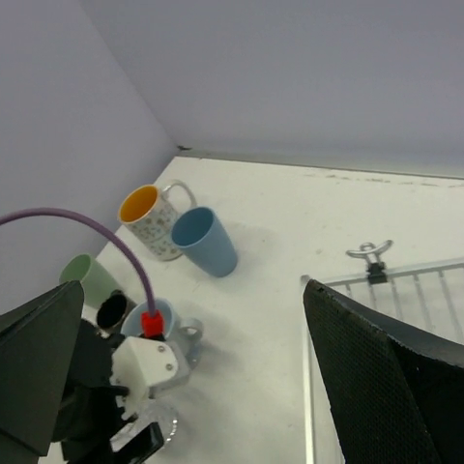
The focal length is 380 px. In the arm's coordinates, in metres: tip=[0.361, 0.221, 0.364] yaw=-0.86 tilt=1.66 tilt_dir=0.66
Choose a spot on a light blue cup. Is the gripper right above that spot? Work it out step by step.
Light blue cup: pixel (211, 244)
Where the gripper would land: below the image
Error right in the image ≈ -0.114 m
Error up in the image ≈ 0.294 m
Image right, in the arm's axes = (cos(yaw), sin(yaw)) = (cos(-0.86), sin(-0.86)) = (0.652, -0.758)
Image up, in the arm's axes = (-sin(yaw), cos(yaw)) = (0.758, 0.652)
Move = error right × image right + error up × image up = -0.114 × (0.652, -0.758) + 0.294 × (0.758, 0.652) = (0.149, 0.278) m
Target = tip + move = (0.361, 0.221) + (0.149, 0.278) = (0.510, 0.499) m
Length of the move = √(0.149² + 0.278²) = 0.315 m
Lined up (within 0.02 m)? 0.315 ≥ 0.02, so no
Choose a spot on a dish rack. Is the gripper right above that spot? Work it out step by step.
Dish rack: pixel (441, 297)
Where the gripper would land: below the image
Error right in the image ≈ 0.131 m
Error up in the image ≈ 0.167 m
Image right, in the arm's axes = (cos(yaw), sin(yaw)) = (cos(-0.86), sin(-0.86)) = (0.652, -0.758)
Image up, in the arm's axes = (-sin(yaw), cos(yaw)) = (0.758, 0.652)
Move = error right × image right + error up × image up = 0.131 × (0.652, -0.758) + 0.167 × (0.758, 0.652) = (0.212, 0.010) m
Target = tip + move = (0.361, 0.221) + (0.212, 0.010) = (0.573, 0.231) m
Length of the move = √(0.212² + 0.010²) = 0.212 m
Lined up (within 0.02 m)? 0.212 ≥ 0.02, so no
